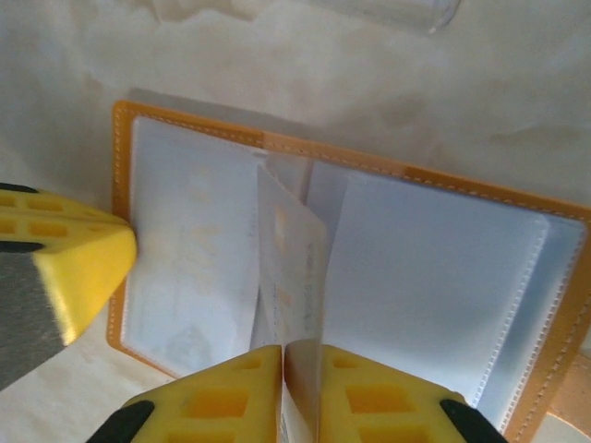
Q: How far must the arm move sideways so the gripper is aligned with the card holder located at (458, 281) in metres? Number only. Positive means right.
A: 0.046
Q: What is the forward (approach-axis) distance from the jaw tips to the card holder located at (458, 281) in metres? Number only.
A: 0.017
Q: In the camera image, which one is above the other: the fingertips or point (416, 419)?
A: the fingertips
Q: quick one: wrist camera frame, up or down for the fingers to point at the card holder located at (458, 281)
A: up
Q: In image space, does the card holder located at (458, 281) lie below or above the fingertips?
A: above
